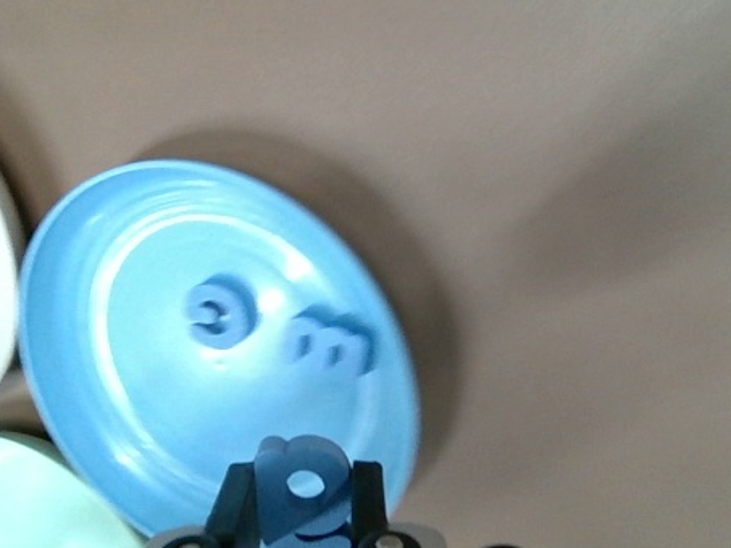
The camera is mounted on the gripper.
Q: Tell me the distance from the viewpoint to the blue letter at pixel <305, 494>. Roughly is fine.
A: Approximately 0.15 metres.
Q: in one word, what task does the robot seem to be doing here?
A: sorting
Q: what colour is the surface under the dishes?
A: it's a brownish beige.
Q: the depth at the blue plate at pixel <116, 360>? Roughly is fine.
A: Approximately 0.31 metres.
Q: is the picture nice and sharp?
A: no, it's a bit soft and blurry.
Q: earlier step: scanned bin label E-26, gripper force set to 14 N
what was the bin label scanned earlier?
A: it was E-26
